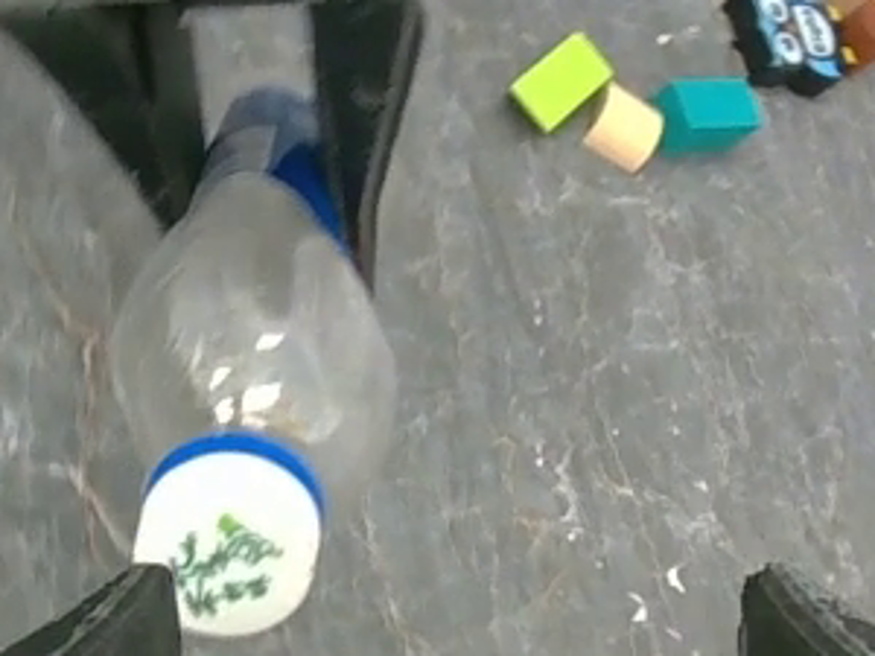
The white cap vs the bottle, which is nearer the lens?
Answer:
Between the white cap and the bottle, the lens is nearest to the white cap.
need width of the white cap
Answer:
The width of the white cap is 0.029 m.
